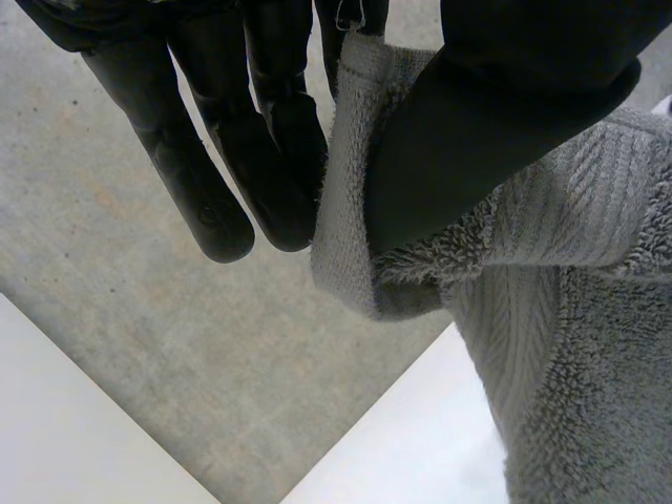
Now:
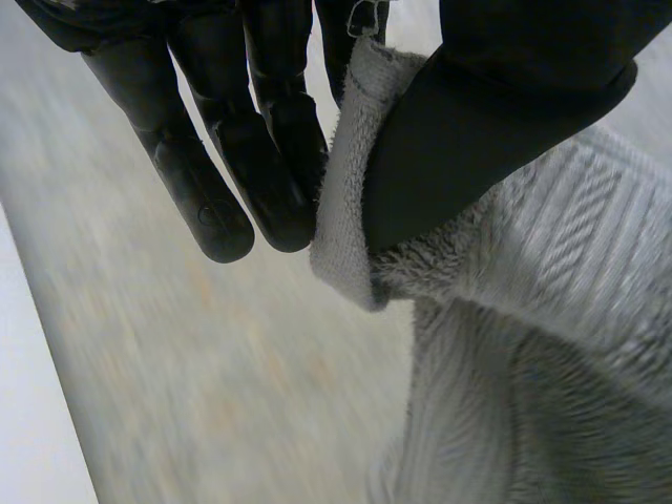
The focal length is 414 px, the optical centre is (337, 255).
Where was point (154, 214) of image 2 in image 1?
[37, 148]
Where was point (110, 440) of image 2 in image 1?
[77, 334]
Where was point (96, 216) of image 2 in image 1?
out of view
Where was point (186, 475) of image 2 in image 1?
[147, 339]
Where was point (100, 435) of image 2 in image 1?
[67, 333]
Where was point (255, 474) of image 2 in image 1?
[199, 322]
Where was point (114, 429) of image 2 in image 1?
[77, 326]
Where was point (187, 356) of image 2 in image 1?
[115, 257]
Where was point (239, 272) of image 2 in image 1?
[135, 180]
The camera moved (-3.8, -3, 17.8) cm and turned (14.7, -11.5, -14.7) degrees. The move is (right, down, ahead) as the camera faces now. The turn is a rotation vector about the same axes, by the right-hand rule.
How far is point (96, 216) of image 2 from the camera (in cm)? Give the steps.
In image 1: out of view, so can't triangulate
Estimated depth ≈ 62.0 cm
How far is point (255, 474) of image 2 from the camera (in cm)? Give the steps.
In image 1: (199, 322)
Lens distortion: small
Without the rotation = (199, 322) rotated by (-14.7, 11.5, 14.7) degrees = (254, 402)
Parallax in y = 402 − 474 = -72 px
Pixels from centre = 402 − 255 = 147 px
Depth = (focal length × move down − pixels from centre × move ahead) / parallax = (414 × (-3) − 147 × 17.8) / (-72) = (-1242 − 2616.6) / (-72) = -3858.6 / (-72) = 53.6 cm
